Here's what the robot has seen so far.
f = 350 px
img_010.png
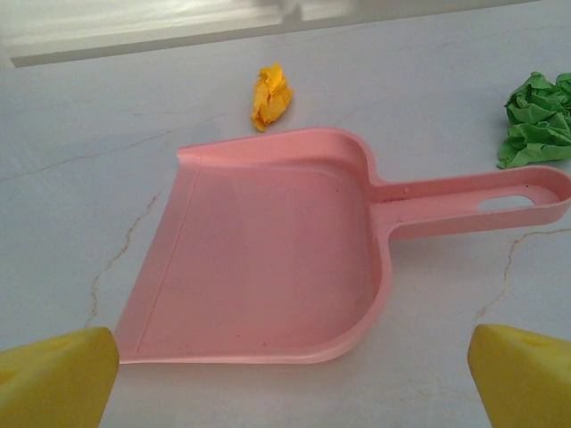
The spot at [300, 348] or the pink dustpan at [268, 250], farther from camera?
pink dustpan at [268, 250]

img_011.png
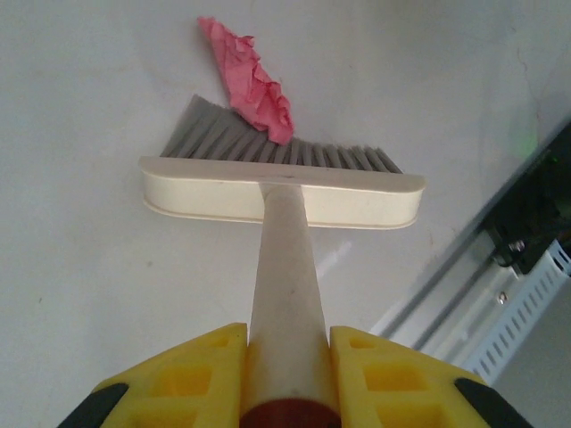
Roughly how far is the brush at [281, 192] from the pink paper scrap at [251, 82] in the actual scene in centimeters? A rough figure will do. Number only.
10

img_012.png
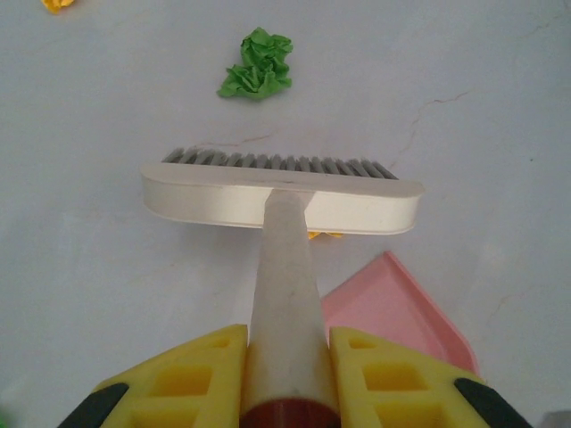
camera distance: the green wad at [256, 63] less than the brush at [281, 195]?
No.

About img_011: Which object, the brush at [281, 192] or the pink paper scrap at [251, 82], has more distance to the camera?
pink paper scrap

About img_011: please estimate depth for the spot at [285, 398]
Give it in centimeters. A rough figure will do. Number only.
7

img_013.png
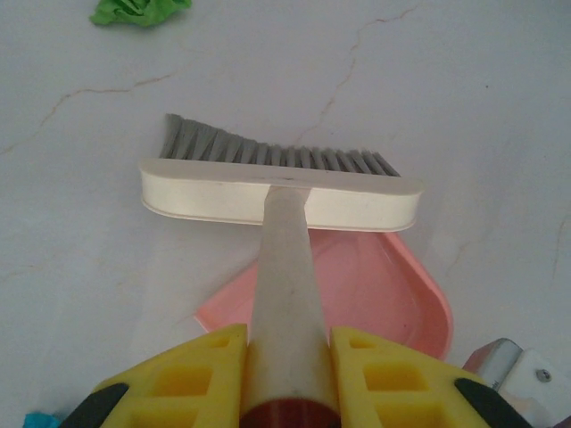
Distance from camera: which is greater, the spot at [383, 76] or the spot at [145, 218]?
spot at [383, 76]

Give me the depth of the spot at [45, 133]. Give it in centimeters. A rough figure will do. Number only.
22

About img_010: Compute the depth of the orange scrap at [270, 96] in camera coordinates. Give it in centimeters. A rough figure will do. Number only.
26

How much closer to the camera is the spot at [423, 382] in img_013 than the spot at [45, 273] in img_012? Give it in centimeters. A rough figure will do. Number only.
19

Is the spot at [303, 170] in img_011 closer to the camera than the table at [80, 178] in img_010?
Yes.

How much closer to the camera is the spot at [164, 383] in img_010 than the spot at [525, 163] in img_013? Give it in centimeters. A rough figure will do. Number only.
18

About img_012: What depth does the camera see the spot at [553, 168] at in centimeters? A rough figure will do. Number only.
38

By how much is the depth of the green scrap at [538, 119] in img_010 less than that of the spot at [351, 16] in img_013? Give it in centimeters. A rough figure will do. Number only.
8

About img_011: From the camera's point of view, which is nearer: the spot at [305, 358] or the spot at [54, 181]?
spot at [305, 358]

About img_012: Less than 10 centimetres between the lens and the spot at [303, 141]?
No.

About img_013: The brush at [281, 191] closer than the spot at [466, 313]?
Yes.

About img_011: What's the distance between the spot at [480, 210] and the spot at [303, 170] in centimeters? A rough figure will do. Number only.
22

